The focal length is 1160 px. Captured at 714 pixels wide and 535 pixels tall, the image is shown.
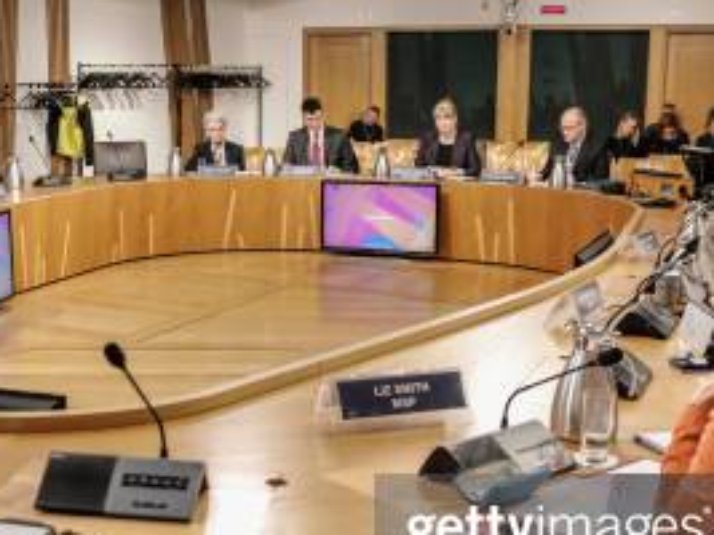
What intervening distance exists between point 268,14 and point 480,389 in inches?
387

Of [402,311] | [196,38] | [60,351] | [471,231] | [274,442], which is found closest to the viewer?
[274,442]

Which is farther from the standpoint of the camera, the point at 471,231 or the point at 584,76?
the point at 584,76

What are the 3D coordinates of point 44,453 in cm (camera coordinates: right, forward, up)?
(-58, 207, -34)

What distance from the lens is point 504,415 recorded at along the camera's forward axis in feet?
7.77

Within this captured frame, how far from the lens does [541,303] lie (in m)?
3.69

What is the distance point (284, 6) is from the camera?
12.0 metres

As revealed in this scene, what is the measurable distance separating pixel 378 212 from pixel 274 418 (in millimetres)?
5361

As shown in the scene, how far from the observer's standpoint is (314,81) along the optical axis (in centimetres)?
1206

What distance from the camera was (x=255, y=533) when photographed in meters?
1.77

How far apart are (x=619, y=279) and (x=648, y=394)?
1.66 m

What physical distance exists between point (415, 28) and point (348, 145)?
3.76 m

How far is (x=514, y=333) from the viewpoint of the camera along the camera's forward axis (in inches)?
128

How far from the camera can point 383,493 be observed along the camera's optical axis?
1.95m

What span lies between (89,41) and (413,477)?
915cm

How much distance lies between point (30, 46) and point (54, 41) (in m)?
0.27

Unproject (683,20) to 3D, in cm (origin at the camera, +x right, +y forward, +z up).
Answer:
(300, 1145, 227)

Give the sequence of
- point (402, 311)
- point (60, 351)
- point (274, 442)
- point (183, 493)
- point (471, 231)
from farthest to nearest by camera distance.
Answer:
point (471, 231)
point (402, 311)
point (60, 351)
point (274, 442)
point (183, 493)

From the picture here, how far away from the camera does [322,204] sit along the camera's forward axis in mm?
7782

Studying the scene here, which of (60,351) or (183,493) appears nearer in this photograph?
(183,493)

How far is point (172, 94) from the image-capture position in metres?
11.3

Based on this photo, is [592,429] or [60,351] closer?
[592,429]

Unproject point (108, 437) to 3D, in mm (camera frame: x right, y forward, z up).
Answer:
(-478, 2180, -326)
